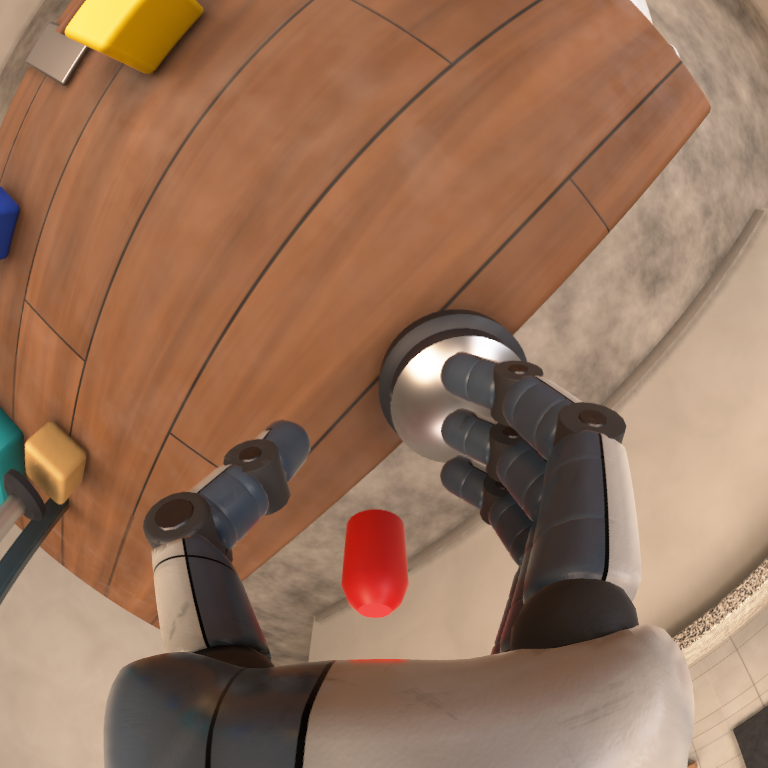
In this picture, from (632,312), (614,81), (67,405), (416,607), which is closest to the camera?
(614,81)

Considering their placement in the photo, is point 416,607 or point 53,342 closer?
point 53,342

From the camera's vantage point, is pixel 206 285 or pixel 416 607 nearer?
pixel 206 285

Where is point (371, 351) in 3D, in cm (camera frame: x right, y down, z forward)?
(-0.8, -2.1, 22.3)

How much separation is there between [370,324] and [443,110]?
0.141m

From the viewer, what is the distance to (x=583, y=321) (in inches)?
42.46

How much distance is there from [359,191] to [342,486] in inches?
8.43

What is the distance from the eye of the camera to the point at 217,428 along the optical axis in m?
0.248

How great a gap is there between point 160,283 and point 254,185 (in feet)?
0.305

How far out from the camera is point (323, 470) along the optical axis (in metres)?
0.264

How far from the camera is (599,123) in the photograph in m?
0.153

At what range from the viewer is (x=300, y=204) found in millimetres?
182

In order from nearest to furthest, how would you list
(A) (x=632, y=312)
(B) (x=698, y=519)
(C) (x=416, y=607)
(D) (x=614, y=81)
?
(D) (x=614, y=81)
(B) (x=698, y=519)
(A) (x=632, y=312)
(C) (x=416, y=607)

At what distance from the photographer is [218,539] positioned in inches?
3.36

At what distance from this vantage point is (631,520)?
45mm

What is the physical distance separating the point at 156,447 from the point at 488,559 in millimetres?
1322

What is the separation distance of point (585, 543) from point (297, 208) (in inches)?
8.09

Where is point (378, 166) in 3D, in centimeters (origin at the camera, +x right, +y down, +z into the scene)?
(-0.3, -12.4, 17.3)

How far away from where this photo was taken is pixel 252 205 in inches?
7.12

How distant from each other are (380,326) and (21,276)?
0.332m

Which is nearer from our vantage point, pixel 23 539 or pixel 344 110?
pixel 344 110

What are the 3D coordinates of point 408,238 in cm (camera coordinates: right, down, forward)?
(1.4, -8.5, 19.2)

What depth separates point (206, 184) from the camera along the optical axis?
0.173m
